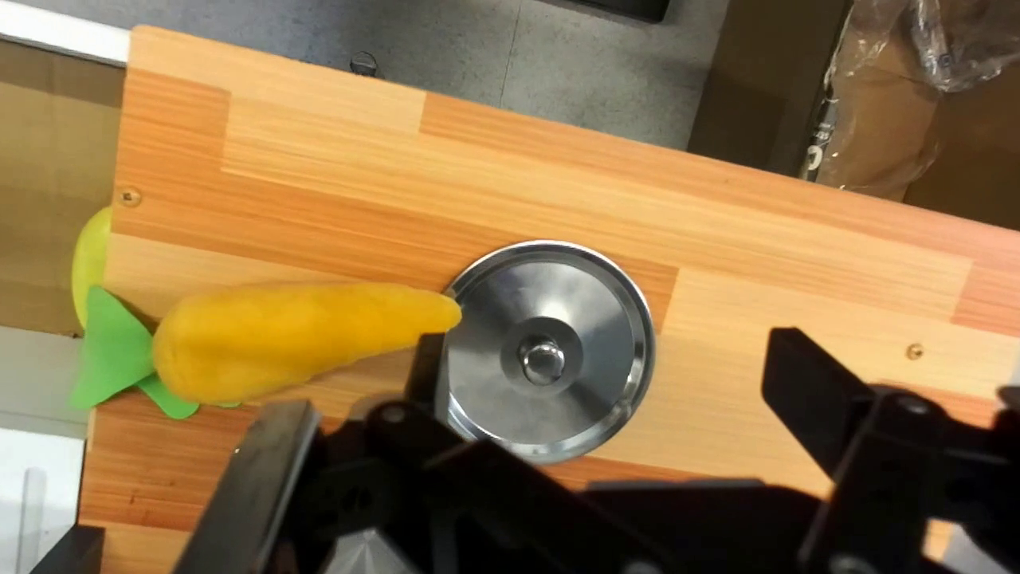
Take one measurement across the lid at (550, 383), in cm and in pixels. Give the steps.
Real span ≈ 9.9 cm
Endpoints: (550, 241), (550, 463)
Span in pixels = 463 - 241 = 222 px
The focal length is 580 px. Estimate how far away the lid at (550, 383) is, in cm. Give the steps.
Depth = focal length * real span / span in pixels = 580 * 9.9 / 222 = 25.9 cm
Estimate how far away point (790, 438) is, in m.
0.278
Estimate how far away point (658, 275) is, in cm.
25.4
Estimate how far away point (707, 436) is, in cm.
27.1
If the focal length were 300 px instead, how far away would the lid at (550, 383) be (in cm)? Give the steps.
Depth = focal length * real span / span in pixels = 300 * 9.9 / 222 = 13.4 cm
